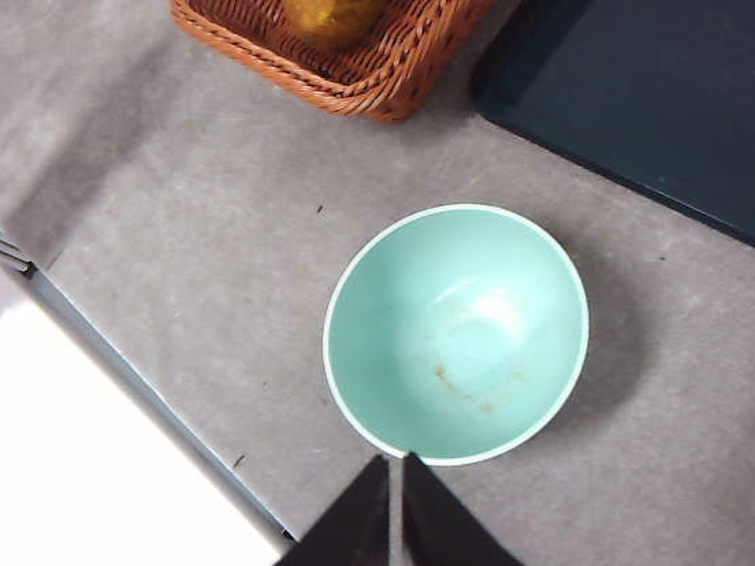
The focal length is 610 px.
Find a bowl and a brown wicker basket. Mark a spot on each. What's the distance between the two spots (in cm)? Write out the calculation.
Bowl: pixel (456, 324), depth: about 32.9 cm
Brown wicker basket: pixel (379, 78), depth: about 31.5 cm
Gap in the image plane: about 13.2 cm
Depth gap = 32.9 - 31.5 = 1.4 cm
Straight-line distance = sqrt(gap in the image plane^2 + depth gap^2) = sqrt(13.2^2 + 1.4^2) = 13.3 cm
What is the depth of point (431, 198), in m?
0.358
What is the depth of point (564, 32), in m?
0.354
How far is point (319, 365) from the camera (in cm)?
35.2
